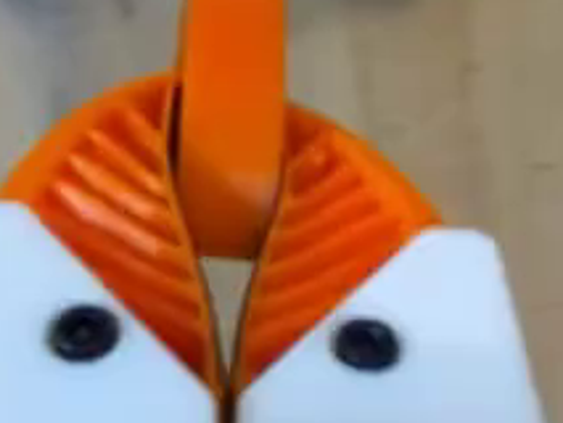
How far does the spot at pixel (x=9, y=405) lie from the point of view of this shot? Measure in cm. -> 12.6 cm
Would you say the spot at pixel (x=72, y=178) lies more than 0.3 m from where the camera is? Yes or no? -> no
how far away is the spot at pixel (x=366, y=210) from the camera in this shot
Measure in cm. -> 17.1 cm
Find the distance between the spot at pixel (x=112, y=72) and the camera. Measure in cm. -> 33.1 cm
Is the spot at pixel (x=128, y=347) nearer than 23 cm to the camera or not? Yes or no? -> yes
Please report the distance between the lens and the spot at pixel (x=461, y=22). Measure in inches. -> 13.7 in
